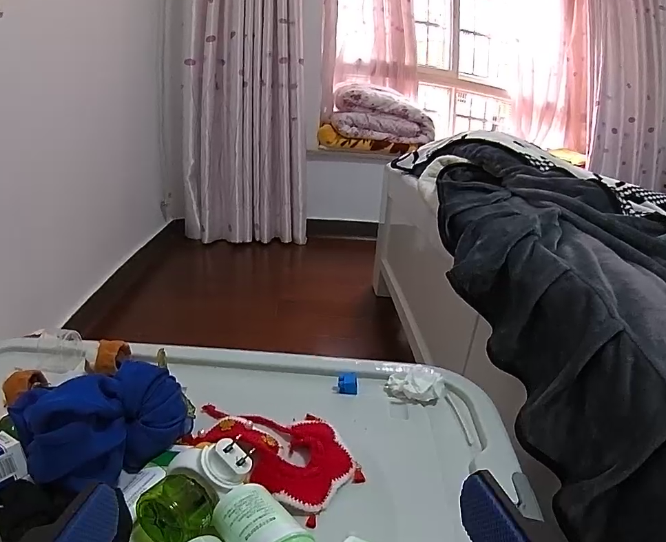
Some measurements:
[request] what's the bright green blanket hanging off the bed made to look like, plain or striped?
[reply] it's dark grey, not green, and looks plain
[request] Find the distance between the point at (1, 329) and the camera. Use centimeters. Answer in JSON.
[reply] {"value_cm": 73.9}
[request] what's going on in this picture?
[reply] a gripper is over a pale tray table cluttered with cloth, bottles and other odds and ends, in a bedroom with a bed, curtains and a bright window.
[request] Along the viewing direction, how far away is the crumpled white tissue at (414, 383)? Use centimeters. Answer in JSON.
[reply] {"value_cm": 40.4}
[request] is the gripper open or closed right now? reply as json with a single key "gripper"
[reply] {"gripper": "open"}
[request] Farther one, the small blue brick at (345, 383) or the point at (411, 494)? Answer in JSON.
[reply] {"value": "small blue brick at (345, 383)"}
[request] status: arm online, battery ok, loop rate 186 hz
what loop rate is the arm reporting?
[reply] the arm is reporting a loop rate of 186 hz.
